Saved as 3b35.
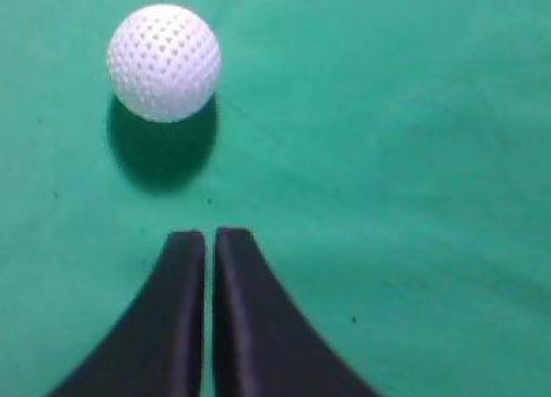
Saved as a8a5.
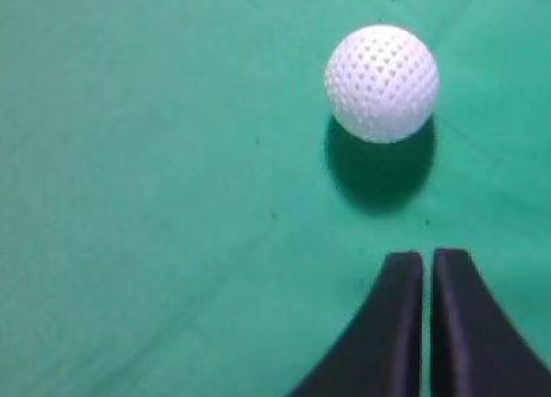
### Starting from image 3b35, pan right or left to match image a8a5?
Left.

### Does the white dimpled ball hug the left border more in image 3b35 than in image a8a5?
Yes.

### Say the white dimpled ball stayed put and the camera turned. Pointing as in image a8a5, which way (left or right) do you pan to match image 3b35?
Right.

